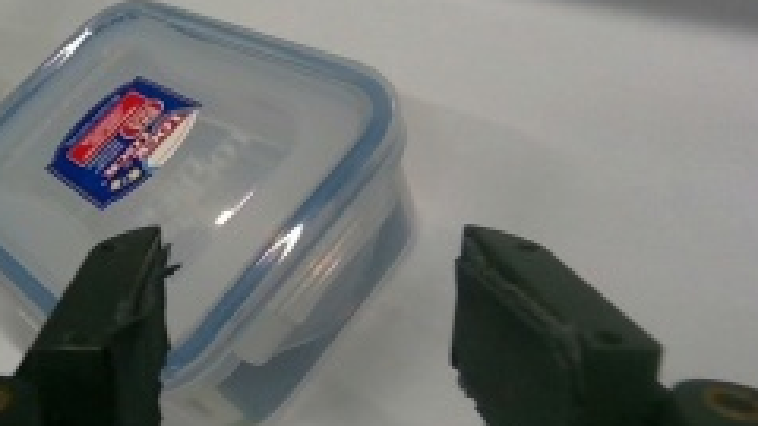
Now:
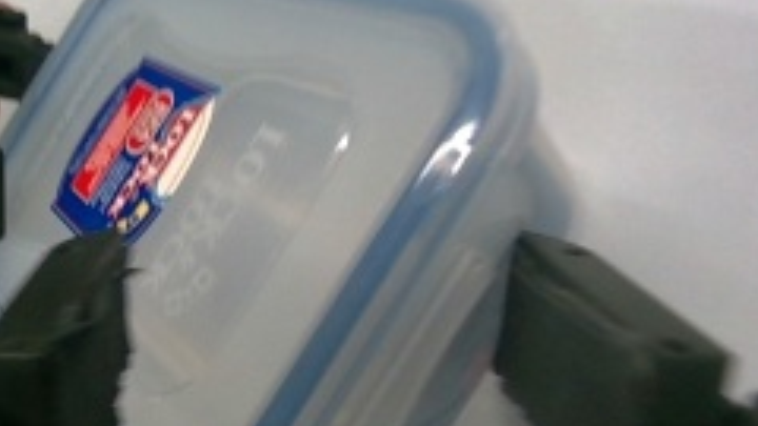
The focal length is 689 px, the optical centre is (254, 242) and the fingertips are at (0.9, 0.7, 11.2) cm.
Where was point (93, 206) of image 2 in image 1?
[88, 169]
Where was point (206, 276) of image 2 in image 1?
[186, 217]
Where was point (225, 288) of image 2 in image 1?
[200, 225]
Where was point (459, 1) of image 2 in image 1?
[371, 79]
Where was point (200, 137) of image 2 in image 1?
[185, 132]
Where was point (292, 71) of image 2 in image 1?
[259, 98]
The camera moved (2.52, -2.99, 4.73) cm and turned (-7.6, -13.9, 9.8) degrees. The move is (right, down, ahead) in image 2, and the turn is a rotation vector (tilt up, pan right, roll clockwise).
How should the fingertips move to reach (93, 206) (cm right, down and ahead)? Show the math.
Same point in image 1: (88, 169)
Lens distortion: small
Corrected for the turn = (88, 169) rotated by (7.6, 13.9, -9.8) degrees = (238, 94)
Parallax in x = 238 − 93 = 145 px
Pixels from centre = 238 − 254 = -16 px
Depth = (focal length × move right − pixels from centre × move ahead) / parallax = (689 × 2.52 − (-16) × 4.73) / 145 = (1736.28 − (-75.68)) / 145 = 1811.96 / 145 = 12.5 cm
Right of the camera = (x − centre x) × depth / focal length = (93 − 254) × 12.5 / 689 = -2.9 cm
Down from the camera = (y − centre y) × depth / focal length = (206 − 242) × 12.5 / 689 = -0.7 cm
From the fingertips = (right, down, depth) − fingertips = (-2.9, -0.7, 12.5) − (0.9, 0.7, 11.2) = (-3.8, -1.4, 1.3) cm
Would the fingertips close on that exact spot? no
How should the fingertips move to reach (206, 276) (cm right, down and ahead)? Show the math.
Same point in image 1: (186, 217)
Lens distortion: small
Corrected for the turn = (186, 217) rotated by (7.6, 13.9, -9.8) degrees = (342, 122)
Parallax in y = 122 − 276 = -154 px
Pixels from centre = 122 − 242 = -120 px
Depth = (focal length × move down − pixels from centre × move ahead) / parallax = (689 × (-2.99) − (-120) × 4.73) / (-154) = (-2060.11 − (-567.6)) / (-154) = -1492.51 / (-154) = 9.7 cm
Right of the camera = (x − centre x) × depth / focal length = (206 − 254) × 9.7 / 689 = -0.7 cm
Down from the camera = (y − centre y) × depth / focal length = (276 − 242) × 9.7 / 689 = 0.5 cm
From the fingertips = (right, down, depth) − fingertips = (-0.7, 0.5, 9.7) − (0.9, 0.7, 11.2) = (-1.6, -0.2, -1.5) cm
Would the fingertips close on that exact spot? yes
